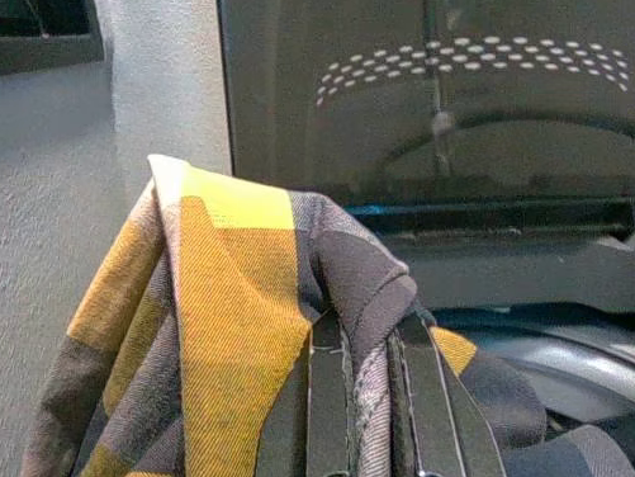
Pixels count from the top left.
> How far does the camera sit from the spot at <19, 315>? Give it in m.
0.376 m.
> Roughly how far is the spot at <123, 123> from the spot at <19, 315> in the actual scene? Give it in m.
0.291 m.
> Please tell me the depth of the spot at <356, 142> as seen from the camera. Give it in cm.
45.5 cm.
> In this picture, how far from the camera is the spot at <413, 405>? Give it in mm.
76 mm.
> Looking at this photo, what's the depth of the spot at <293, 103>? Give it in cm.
43.4 cm.
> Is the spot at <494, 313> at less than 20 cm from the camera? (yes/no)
No.
